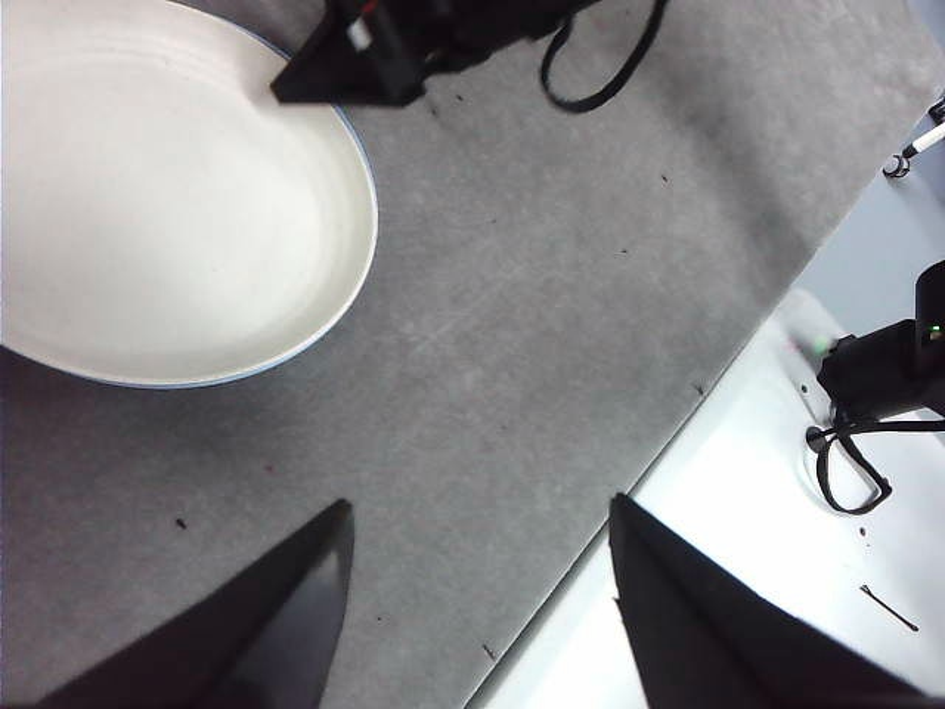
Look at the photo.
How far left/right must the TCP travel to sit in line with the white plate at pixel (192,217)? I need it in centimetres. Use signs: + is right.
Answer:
-14.4
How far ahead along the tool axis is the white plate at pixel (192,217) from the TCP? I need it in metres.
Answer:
0.228
